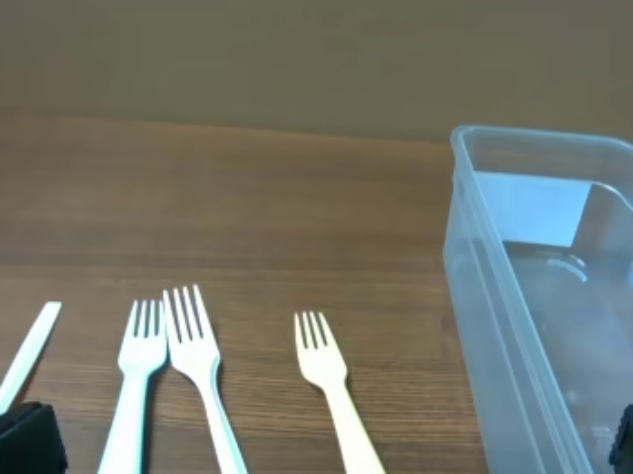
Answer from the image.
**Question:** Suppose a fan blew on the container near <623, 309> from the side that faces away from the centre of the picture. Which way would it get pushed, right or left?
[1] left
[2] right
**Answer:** 1

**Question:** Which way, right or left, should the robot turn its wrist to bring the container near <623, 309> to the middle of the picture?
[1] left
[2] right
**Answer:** 2

